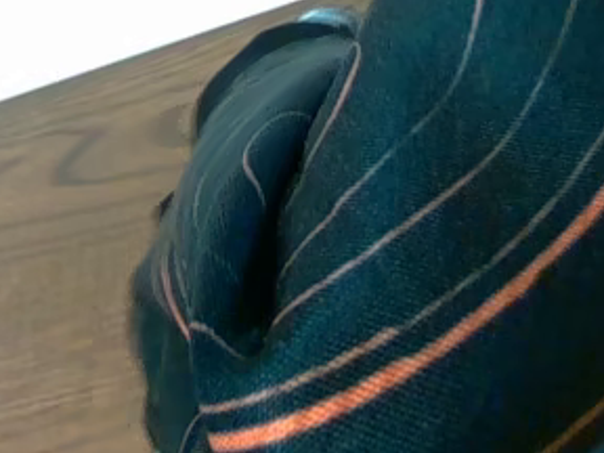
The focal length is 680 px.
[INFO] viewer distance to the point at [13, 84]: 23 inches
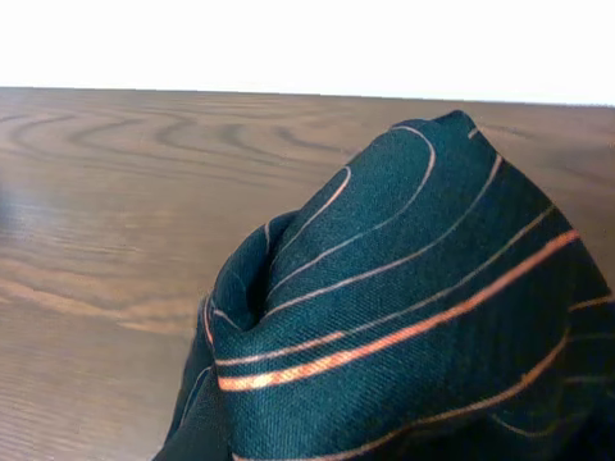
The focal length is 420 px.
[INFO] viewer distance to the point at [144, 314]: 17 inches
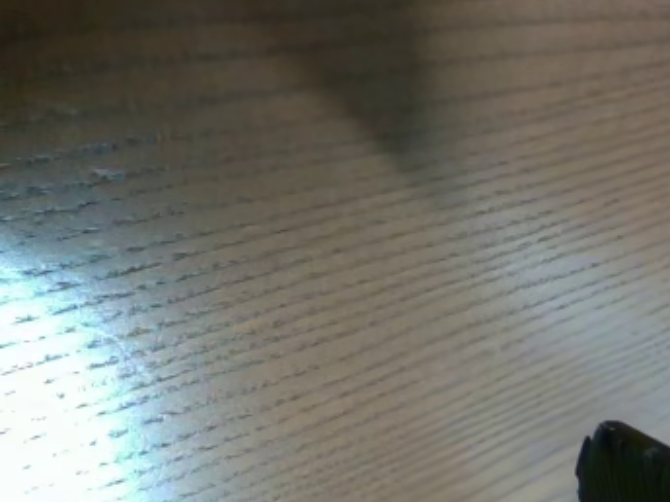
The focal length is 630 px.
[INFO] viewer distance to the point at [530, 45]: 5 inches
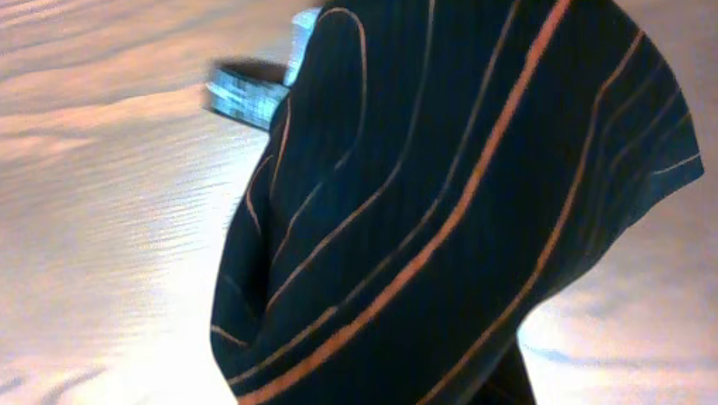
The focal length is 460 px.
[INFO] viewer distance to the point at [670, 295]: 11 inches
